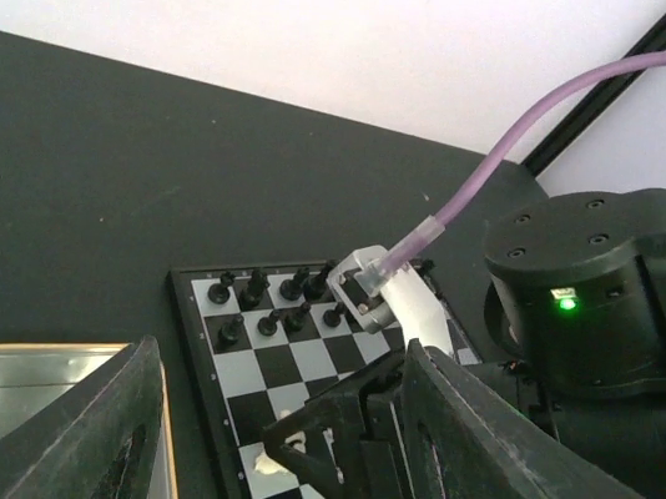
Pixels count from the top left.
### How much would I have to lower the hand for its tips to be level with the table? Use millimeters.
240 millimetres

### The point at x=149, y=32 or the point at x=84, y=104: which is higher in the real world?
the point at x=149, y=32

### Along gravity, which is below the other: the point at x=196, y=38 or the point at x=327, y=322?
the point at x=327, y=322

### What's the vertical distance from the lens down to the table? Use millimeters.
321 millimetres

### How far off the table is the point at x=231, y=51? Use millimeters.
36 millimetres

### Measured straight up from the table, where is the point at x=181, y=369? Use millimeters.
0 millimetres

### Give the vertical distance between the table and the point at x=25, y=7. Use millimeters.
19 millimetres

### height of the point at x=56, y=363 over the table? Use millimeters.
35 millimetres

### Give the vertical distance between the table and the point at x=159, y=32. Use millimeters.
35 millimetres

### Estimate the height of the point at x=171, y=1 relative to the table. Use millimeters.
77 millimetres

